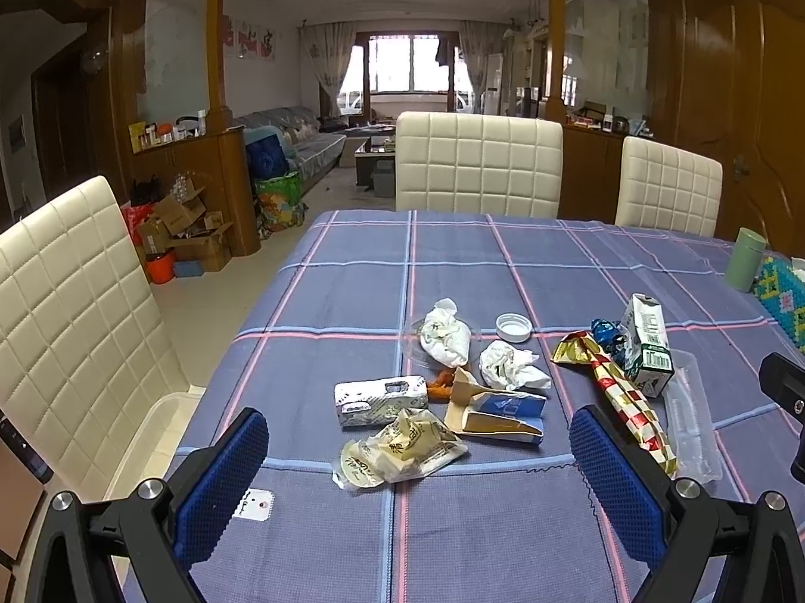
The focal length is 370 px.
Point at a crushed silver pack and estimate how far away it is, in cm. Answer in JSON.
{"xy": [378, 400], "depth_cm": 28.0}
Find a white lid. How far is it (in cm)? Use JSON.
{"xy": [513, 327], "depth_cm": 39.9}
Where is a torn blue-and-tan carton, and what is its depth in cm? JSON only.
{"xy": [500, 412], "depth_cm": 28.2}
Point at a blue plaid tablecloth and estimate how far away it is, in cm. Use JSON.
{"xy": [479, 555], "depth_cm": 19.8}
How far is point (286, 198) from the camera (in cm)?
254.2
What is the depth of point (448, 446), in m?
0.263
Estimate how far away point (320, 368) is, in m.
0.345
